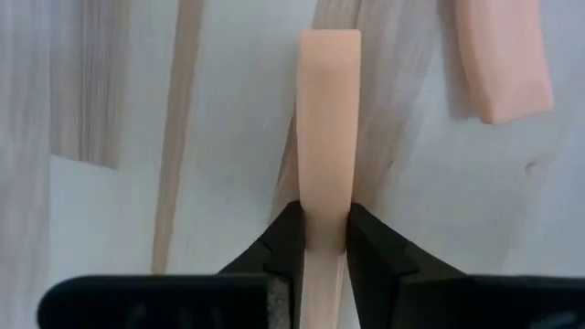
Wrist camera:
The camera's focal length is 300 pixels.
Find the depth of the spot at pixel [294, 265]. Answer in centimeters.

The depth is 6.8 cm.

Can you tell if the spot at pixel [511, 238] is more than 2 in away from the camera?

Yes.

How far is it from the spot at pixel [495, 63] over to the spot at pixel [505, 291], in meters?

The distance is about 0.067 m.

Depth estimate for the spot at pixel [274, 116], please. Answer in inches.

The camera is 3.7 in from the spot at pixel [274, 116].

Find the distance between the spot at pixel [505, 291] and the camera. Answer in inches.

I'd say 1.4 in.

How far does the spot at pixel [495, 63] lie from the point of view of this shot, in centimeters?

It's 7.8 cm away.

